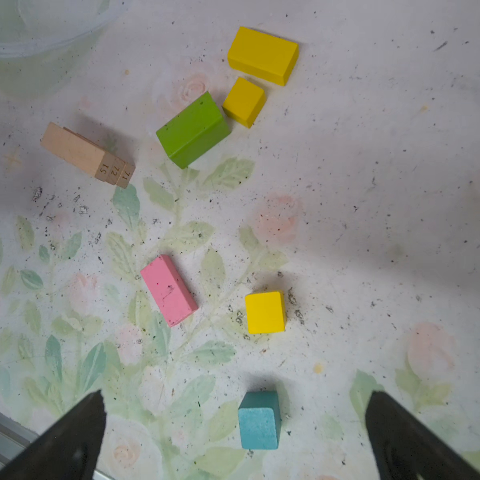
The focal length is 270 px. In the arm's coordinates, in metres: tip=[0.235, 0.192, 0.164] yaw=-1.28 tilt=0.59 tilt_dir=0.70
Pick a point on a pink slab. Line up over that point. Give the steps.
Pink slab: at (173, 297)
Where the gripper would land: (275, 332)
Gap right in the image ≈ -0.097 m
Gap up in the image ≈ 0.024 m
Image right, in the arm's axes = (cos(yaw), sin(yaw)) = (cos(-1.28), sin(-1.28)) = (0.287, -0.958)
Image up, in the arm's axes = (-sin(yaw), cos(yaw)) = (0.958, 0.287)
Move = gap right × image right + gap up × image up = -0.097 × (0.287, -0.958) + 0.024 × (0.958, 0.287) = (-0.005, 0.100) m
Goal = tip + move = (0.235, 0.192) + (-0.005, 0.100) = (0.230, 0.292) m
Length of the move = √((-0.005)² + 0.100²) = 0.100 m
Already lined up (within 0.02 m)? 0.100 ≥ 0.02, so no
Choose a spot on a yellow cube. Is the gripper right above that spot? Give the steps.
Yellow cube: at (245, 101)
Where the gripper would land: (275, 332)
Gap right in the image ≈ -0.026 m
Gap up in the image ≈ 0.193 m
Image right, in the arm's axes = (cos(yaw), sin(yaw)) = (cos(-1.28), sin(-1.28)) = (0.287, -0.958)
Image up, in the arm's axes = (-sin(yaw), cos(yaw)) = (0.958, 0.287)
Move = gap right × image right + gap up × image up = -0.026 × (0.287, -0.958) + 0.193 × (0.958, 0.287) = (0.177, 0.080) m
Goal = tip + move = (0.235, 0.192) + (0.177, 0.080) = (0.412, 0.272) m
Length of the move = √(0.177² + 0.080²) = 0.194 m
Lined up (within 0.02 m)? 0.194 ≥ 0.02, so no
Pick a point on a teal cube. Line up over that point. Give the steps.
Teal cube: at (258, 411)
Where the gripper would land: (275, 332)
Gap right in the image ≈ -0.014 m
Gap up in the image ≈ -0.057 m
Image right, in the arm's axes = (cos(yaw), sin(yaw)) = (cos(-1.28), sin(-1.28)) = (0.287, -0.958)
Image up, in the arm's axes = (-sin(yaw), cos(yaw)) = (0.958, 0.287)
Move = gap right × image right + gap up × image up = -0.014 × (0.287, -0.958) + (-0.057) × (0.958, 0.287) = (-0.059, -0.003) m
Goal = tip + move = (0.235, 0.192) + (-0.059, -0.003) = (0.176, 0.189) m
Length of the move = √((-0.059)² + (-0.003)²) = 0.059 m
Already lined up (within 0.02 m)? 0.059 ≥ 0.02, so no
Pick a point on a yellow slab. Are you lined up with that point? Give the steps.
Yellow slab: at (261, 54)
Where the gripper would land: (275, 332)
Gap right in the image ≈ -0.010 m
Gap up in the image ≈ 0.232 m
Image right, in the arm's axes = (cos(yaw), sin(yaw)) = (cos(-1.28), sin(-1.28)) = (0.287, -0.958)
Image up, in the arm's axes = (-sin(yaw), cos(yaw)) = (0.958, 0.287)
Move = gap right × image right + gap up × image up = -0.010 × (0.287, -0.958) + 0.232 × (0.958, 0.287) = (0.219, 0.076) m
Goal = tip + move = (0.235, 0.192) + (0.219, 0.076) = (0.454, 0.268) m
Length of the move = √(0.219² + 0.076²) = 0.232 m
Lined up (within 0.02 m)? 0.232 ≥ 0.02, so no
